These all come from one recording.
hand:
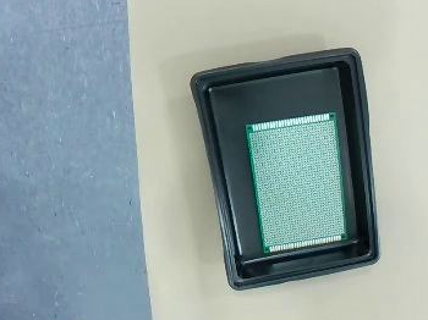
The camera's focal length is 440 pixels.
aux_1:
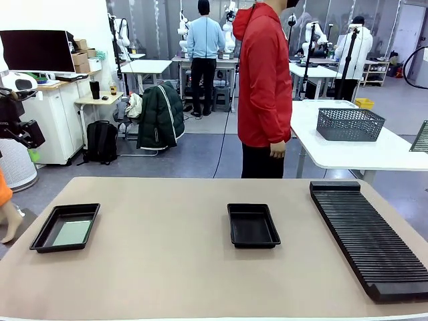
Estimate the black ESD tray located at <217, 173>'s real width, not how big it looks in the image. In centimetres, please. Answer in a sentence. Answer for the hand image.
I'd put it at 13.3 cm.
